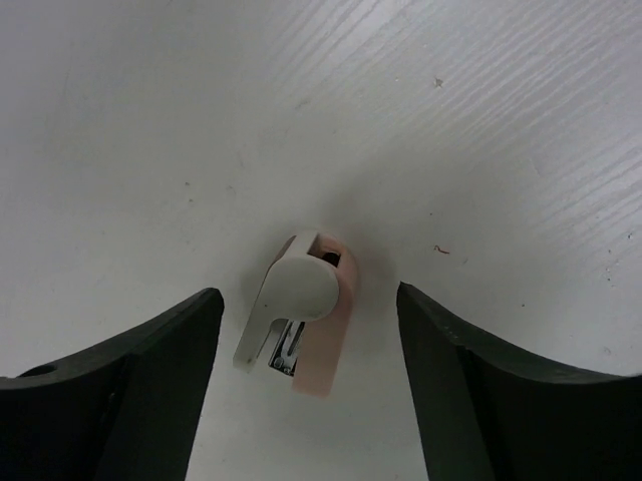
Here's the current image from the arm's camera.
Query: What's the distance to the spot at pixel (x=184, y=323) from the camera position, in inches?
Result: 4.2 inches
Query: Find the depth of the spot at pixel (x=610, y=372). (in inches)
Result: 6.2 inches
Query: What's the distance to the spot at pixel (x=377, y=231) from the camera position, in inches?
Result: 6.2 inches
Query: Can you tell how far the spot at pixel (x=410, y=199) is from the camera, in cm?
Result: 15.0 centimeters
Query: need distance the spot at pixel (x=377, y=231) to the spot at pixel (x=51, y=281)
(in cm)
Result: 16.5 centimeters
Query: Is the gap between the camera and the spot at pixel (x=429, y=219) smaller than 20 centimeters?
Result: yes
